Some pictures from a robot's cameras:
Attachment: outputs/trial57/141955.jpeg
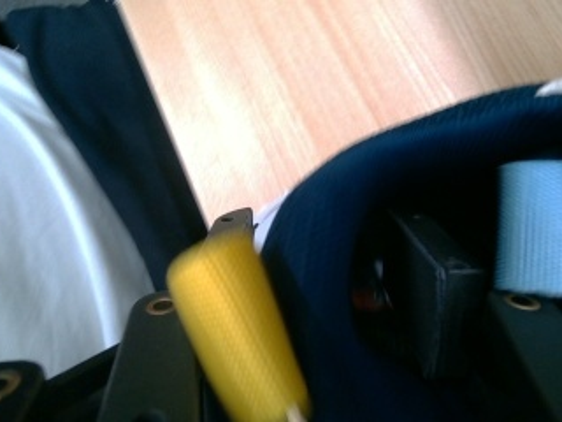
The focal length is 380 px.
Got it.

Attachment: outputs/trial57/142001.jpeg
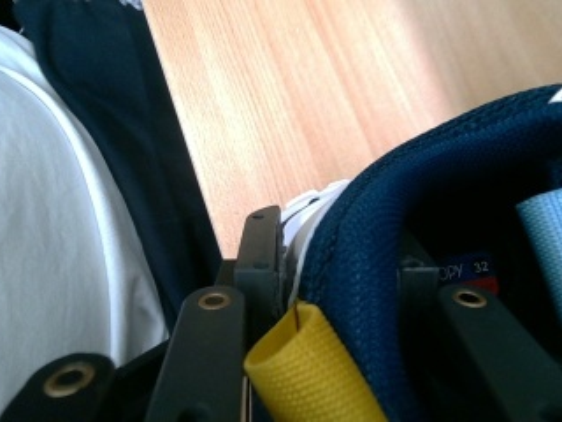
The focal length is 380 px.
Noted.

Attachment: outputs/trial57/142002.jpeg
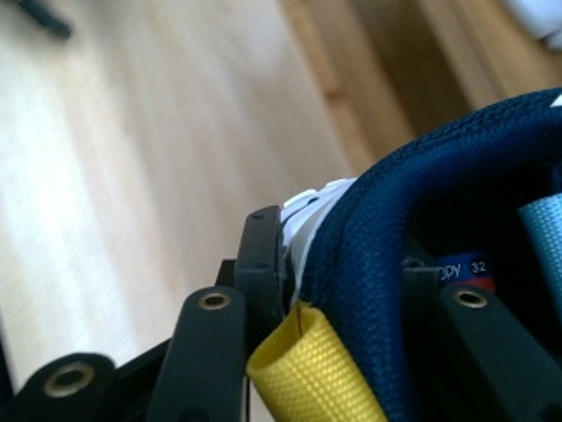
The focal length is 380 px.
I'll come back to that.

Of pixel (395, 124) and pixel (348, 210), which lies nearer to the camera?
Looks like pixel (348, 210).
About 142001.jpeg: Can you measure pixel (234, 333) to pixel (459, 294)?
The distance is about 4.2 centimeters.
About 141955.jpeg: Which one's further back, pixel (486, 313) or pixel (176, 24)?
I'd go with pixel (176, 24).
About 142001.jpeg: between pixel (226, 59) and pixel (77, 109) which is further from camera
Pixel (77, 109) is the more distant one.
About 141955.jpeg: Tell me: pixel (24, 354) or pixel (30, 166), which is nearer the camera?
Pixel (24, 354) is nearer the lens.
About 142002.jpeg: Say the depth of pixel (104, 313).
The depth is 29.7 centimeters.
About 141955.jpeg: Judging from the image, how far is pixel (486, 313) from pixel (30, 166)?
approx 21.8 centimeters
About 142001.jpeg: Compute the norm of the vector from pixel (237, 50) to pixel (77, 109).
Best guess: 11.2 centimeters.
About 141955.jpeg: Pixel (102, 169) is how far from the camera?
22.2 centimeters, roughly.
